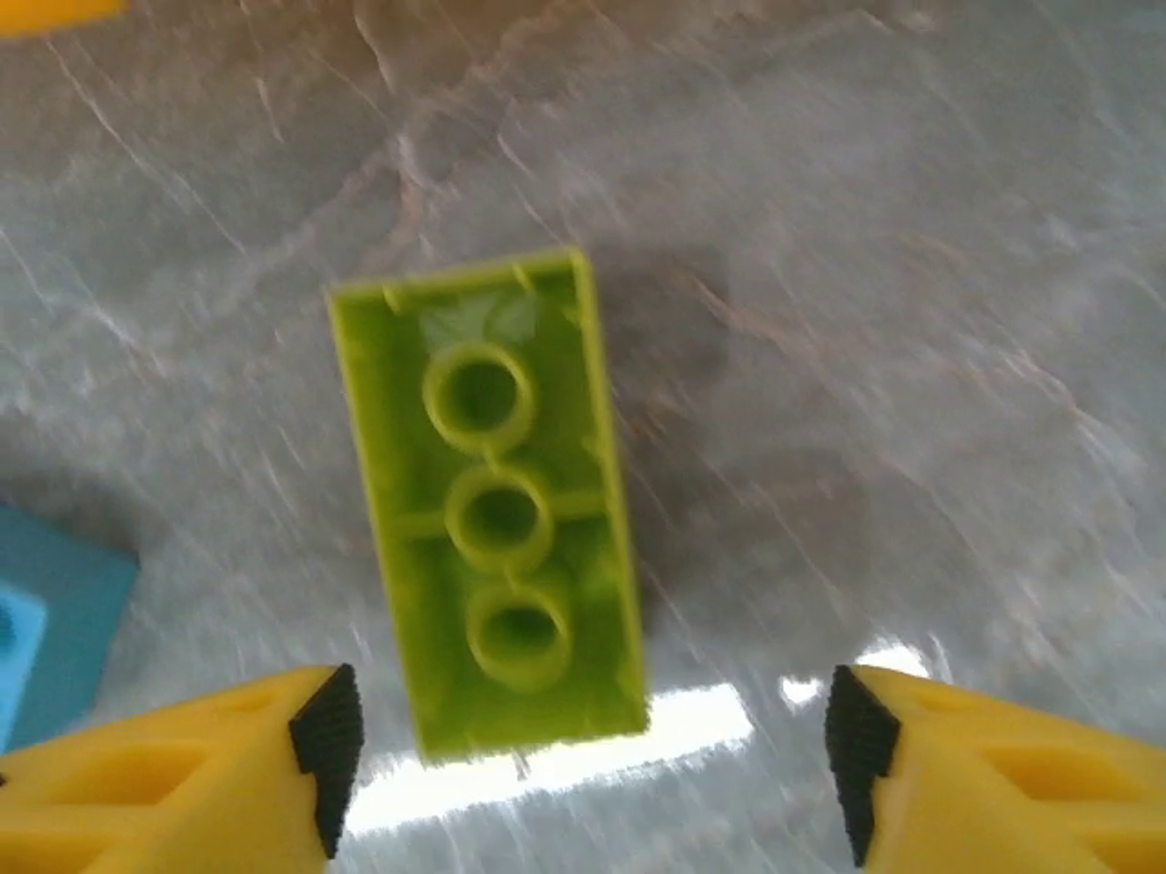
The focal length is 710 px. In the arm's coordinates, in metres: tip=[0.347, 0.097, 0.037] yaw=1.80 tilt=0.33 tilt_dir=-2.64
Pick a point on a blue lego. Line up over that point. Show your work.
Blue lego: pixel (66, 587)
Going straight down, the gripper lands at: (596, 682)
Gap right in the image ≈ -0.080 m
Gap up in the image ≈ 0.010 m
Image right, in the arm's axes = (cos(yaw), sin(yaw)) = (cos(1.80), sin(1.80)) = (-0.227, 0.974)
Image up, in the arm's axes = (-sin(yaw), cos(yaw)) = (-0.974, -0.227)
Move = gap right * image right + gap up * image up = -0.080 * (-0.227, 0.974) + 0.010 * (-0.974, -0.227) = (0.008, -0.080) m
New position = tip + move = (0.347, 0.097) + (0.008, -0.080) = (0.355, 0.017) m
Distance to move = sqrt(0.008^2 + (-0.080)^2) = 0.080 m
Lined up already (within 0.02 m)? 0.080 >= 0.02, so no
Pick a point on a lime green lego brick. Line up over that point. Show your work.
Lime green lego brick: pixel (476, 374)
Going straight down, the gripper lands at: (596, 682)
Gap right in the image ≈ -0.017 m
Gap up in the image ≈ 0.043 m
Image right, in the arm's axes = (cos(yaw), sin(yaw)) = (cos(1.80), sin(1.80)) = (-0.227, 0.974)
Image up, in the arm's axes = (-sin(yaw), cos(yaw)) = (-0.974, -0.227)
Move = gap right * image right + gap up * image up = -0.017 * (-0.227, 0.974) + 0.043 * (-0.974, -0.227) = (-0.038, -0.026) m
New position = tip + move = (0.347, 0.097) + (-0.038, -0.026) = (0.309, 0.071) m
Distance to move = sqrt((-0.038)^2 + (-0.026)^2) = 0.046 m
Lined up already (within 0.02 m)? 0.046 >= 0.02, so no
